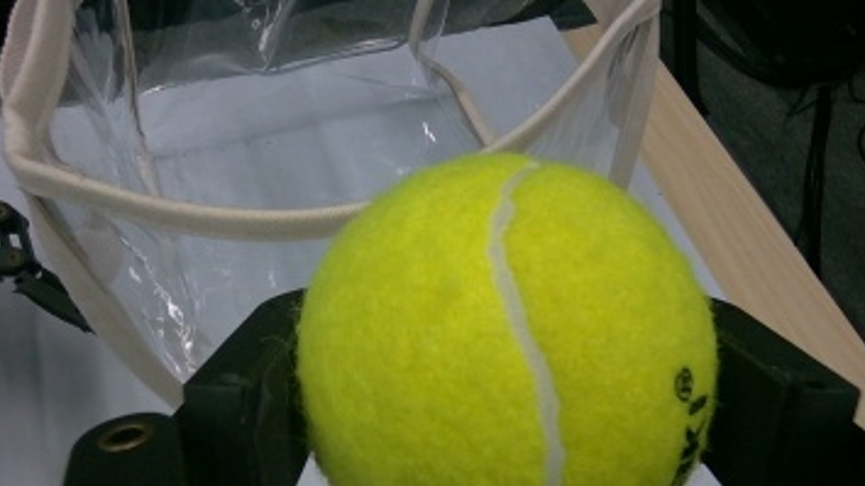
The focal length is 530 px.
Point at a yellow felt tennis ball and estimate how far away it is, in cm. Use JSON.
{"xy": [509, 335], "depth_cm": 6.3}
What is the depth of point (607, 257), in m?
0.068
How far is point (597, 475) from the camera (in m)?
0.064
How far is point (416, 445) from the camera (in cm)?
6.4
